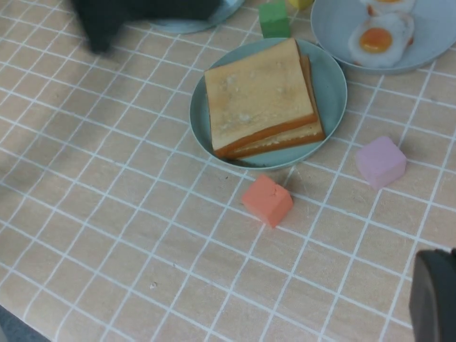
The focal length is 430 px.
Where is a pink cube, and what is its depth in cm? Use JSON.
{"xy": [381, 158], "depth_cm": 41.7}
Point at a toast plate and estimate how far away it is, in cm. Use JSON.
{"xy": [328, 75], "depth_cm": 51.0}
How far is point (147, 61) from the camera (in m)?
0.59
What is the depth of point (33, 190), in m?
0.53
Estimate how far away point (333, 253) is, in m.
0.42
